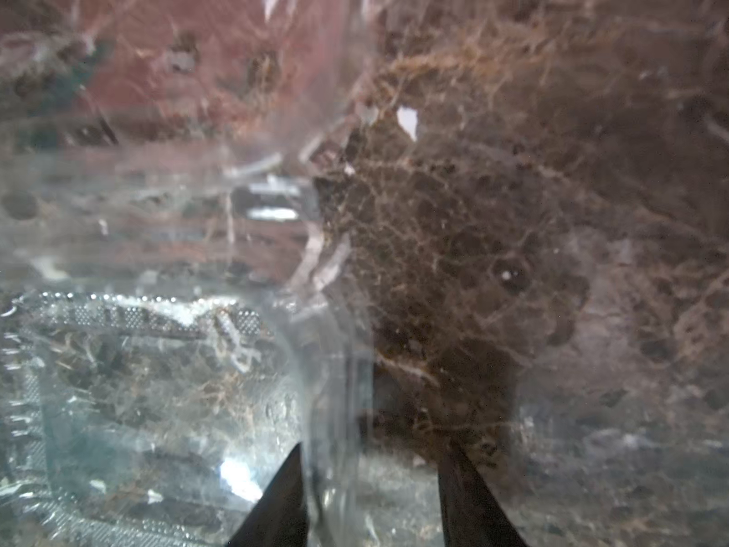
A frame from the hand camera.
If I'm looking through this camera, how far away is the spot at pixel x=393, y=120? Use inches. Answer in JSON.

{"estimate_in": 3.4}

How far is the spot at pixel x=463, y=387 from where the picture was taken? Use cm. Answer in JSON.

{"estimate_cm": 9.2}

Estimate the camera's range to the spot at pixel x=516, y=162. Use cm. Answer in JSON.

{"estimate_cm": 8.1}

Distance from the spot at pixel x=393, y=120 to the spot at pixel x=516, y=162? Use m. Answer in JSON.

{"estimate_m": 0.035}

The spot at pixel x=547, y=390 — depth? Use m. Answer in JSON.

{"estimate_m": 0.087}

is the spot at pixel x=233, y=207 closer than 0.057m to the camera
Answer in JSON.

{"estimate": false}

